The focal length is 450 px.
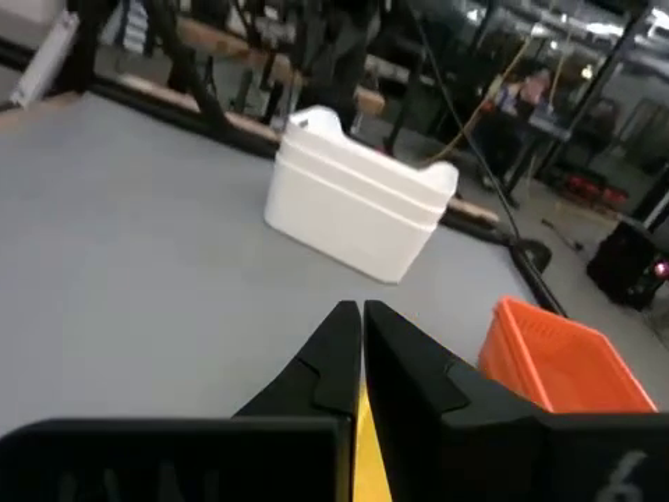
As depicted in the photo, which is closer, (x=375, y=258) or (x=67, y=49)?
(x=375, y=258)

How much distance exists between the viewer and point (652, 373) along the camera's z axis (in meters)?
2.45

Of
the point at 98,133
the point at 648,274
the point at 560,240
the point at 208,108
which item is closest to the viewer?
the point at 98,133

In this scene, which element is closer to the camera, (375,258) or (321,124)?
(321,124)

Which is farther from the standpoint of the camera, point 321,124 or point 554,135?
point 554,135

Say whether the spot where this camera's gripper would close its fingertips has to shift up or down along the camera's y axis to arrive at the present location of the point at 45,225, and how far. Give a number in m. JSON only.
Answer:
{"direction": "up", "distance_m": 0.040}

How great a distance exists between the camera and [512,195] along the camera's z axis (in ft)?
14.05

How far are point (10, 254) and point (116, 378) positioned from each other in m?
0.15

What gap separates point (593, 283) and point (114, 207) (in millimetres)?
3506

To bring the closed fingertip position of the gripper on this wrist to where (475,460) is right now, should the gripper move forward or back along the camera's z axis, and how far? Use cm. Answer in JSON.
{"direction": "back", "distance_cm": 5.8}

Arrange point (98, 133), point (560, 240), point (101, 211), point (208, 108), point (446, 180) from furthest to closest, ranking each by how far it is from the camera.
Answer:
point (560, 240), point (208, 108), point (98, 133), point (446, 180), point (101, 211)

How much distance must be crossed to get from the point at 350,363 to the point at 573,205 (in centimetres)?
541.2

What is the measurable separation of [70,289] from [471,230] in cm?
59.7

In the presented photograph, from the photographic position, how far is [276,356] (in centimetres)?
35.9

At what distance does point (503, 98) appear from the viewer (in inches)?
152.85

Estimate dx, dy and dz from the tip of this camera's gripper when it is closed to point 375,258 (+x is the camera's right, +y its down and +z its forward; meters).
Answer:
(0.038, -0.009, 0.417)

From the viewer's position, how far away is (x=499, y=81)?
377.8cm

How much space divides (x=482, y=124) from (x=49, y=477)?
4331 millimetres

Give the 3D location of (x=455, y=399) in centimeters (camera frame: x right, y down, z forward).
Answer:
(1.7, 2.1, 6.4)

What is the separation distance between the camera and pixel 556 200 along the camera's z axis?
4.81m

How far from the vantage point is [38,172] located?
1.474 feet

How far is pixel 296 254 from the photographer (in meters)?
0.51

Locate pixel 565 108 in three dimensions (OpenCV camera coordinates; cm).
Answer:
(219.6, -136.2, 433.1)

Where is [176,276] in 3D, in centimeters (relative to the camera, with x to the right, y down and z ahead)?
(-13.8, 2.2, 39.5)

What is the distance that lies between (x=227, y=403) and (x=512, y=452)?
28.7 centimetres

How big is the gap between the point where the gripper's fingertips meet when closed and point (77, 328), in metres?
0.28

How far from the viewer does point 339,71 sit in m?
0.46
